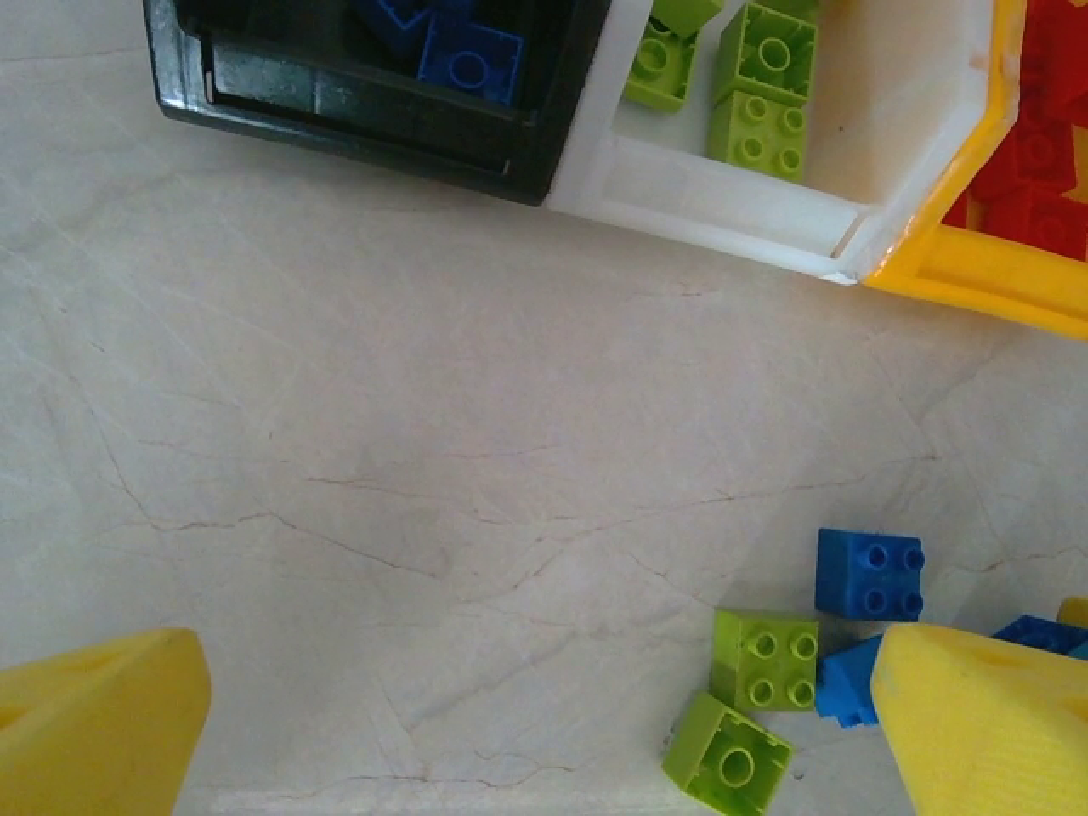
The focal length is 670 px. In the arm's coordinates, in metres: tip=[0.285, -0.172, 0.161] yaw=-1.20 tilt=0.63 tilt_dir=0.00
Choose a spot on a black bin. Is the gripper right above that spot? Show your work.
Black bin: at (340, 126)
Where the gripper would land: (430, 564)
Gap right in the picture ≈ -0.034 m
Gap up in the picture ≈ 0.134 m
Picture right, in the arm's axes = (cos(yaw), sin(yaw)) = (cos(-1.20), sin(-1.20)) = (0.362, -0.932)
Picture up, in the arm's axes = (-sin(yaw), cos(yaw)) = (0.932, 0.362)
Move = gap right * picture right + gap up * picture up = -0.034 * (0.362, -0.932) + 0.134 * (0.932, 0.362) = (0.113, 0.080) m
Goal = tip + move = (0.285, -0.172) + (0.113, 0.080) = (0.398, -0.092) m
Distance to move = sqrt(0.113^2 + 0.080^2) = 0.138 m
Lined up (within 0.02 m)? 0.138 >= 0.02, so no
